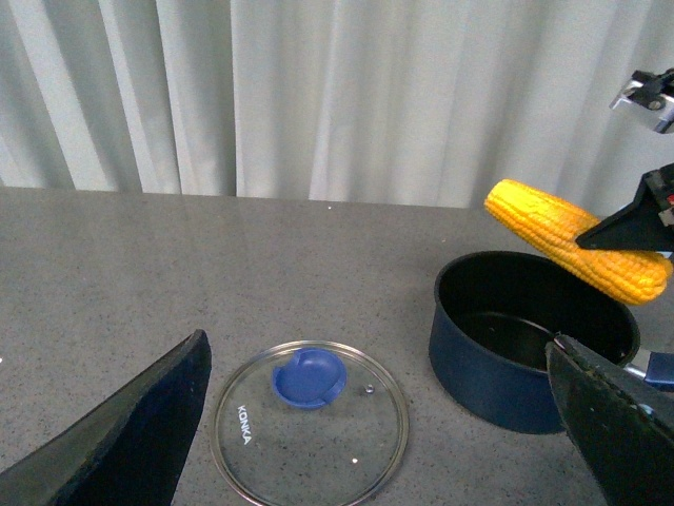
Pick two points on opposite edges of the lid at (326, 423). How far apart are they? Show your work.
Actual size ≈ 16.3 cm
Edges: (213, 423), (408, 423)
Size in the image = 408 - 213 = 195 px
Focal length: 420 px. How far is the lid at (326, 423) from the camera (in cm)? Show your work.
Depth = focal length × actual size / size in the image = 420 × 16.3 / 195 = 35.1 cm
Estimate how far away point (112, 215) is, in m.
0.690
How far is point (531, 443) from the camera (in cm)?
34.3
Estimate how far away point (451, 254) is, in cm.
59.8
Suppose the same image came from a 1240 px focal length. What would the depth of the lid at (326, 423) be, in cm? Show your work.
Depth = focal length × actual size / size in the image = 1240 × 16.3 / 195 = 103.7 cm
